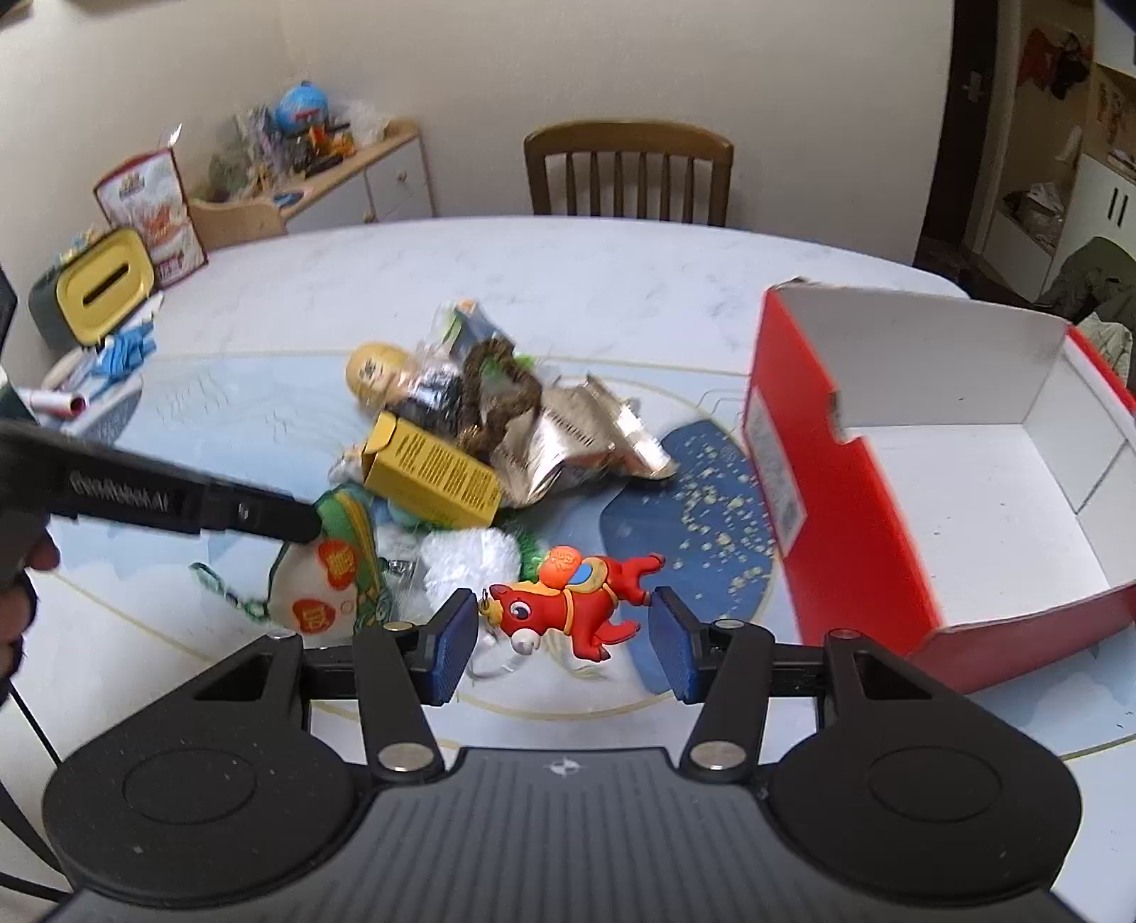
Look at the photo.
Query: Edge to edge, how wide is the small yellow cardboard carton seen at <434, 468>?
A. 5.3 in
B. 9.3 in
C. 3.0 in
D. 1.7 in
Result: D
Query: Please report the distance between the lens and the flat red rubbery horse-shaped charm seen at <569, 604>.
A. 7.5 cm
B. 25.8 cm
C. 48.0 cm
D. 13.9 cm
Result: D
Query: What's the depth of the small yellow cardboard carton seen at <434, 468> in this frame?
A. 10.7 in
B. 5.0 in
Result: A
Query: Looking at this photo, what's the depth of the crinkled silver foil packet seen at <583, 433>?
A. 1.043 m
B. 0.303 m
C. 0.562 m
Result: B
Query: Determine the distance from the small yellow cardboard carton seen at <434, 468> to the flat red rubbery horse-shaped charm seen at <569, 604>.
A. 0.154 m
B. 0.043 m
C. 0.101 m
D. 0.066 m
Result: A
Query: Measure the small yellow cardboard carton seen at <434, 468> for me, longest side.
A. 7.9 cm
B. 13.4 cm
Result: A
